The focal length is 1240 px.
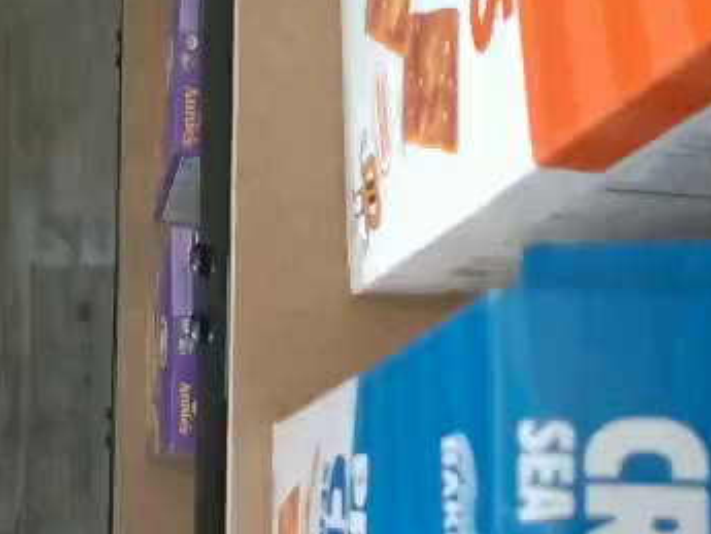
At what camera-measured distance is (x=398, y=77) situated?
0.897 ft

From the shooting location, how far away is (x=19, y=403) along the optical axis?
993 millimetres

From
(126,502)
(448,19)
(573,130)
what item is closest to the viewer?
(573,130)

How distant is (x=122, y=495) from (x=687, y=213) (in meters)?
0.76

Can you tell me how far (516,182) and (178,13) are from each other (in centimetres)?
65.1

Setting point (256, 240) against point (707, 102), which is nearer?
point (707, 102)

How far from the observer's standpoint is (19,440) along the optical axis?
0.99 metres

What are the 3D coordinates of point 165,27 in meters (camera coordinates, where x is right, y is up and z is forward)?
(-0.149, 0.187, 1.001)

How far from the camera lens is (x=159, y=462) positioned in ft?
3.09

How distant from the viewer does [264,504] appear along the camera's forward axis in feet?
1.01

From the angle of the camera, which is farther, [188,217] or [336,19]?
[188,217]

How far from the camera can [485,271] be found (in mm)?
287

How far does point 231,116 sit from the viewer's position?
0.36m

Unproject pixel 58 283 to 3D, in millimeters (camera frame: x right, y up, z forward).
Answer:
(-241, -14, 1018)

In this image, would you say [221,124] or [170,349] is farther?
[170,349]

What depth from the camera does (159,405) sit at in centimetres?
81.6

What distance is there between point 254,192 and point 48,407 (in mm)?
721

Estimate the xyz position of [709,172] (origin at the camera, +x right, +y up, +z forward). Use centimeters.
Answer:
(5.7, 1.5, 19.9)

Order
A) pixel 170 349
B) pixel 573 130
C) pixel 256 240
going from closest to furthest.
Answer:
pixel 573 130 → pixel 256 240 → pixel 170 349

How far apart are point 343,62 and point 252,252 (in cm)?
5.5

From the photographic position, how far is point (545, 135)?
0.19m

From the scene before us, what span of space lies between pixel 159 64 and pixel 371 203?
72.5 centimetres

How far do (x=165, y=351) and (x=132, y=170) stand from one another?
0.798 feet
